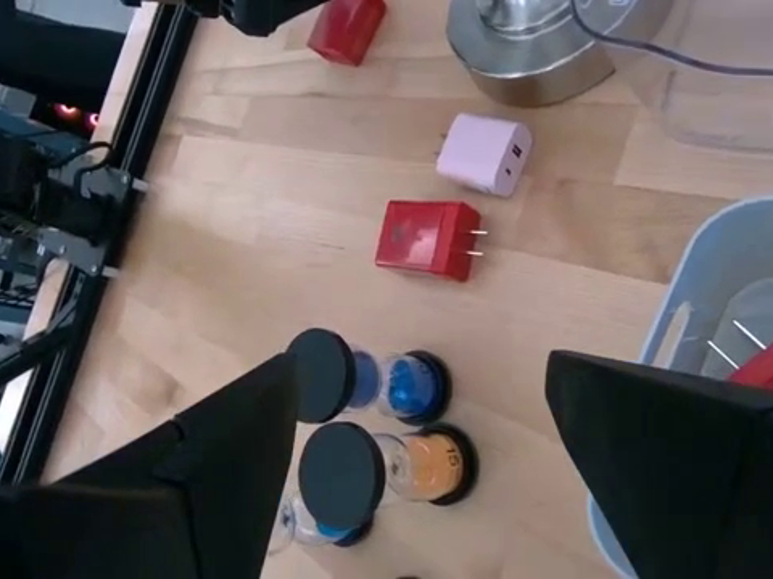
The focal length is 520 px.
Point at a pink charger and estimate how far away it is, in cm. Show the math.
Location: (483, 155)
Endpoints: (446, 135), (524, 166)
Size in pixels = √((524 − 446)² + (166 − 135)²) = 84 px
True size ≈ 5.1 cm
Distance = focal length × true size ÷ size in pixels = 520 × 5.1 ÷ 84 = 31.6 cm
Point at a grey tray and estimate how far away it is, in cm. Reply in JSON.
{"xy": [706, 324], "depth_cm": 23.0}
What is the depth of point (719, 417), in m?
0.066
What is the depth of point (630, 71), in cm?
29.1
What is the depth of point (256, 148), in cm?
49.2
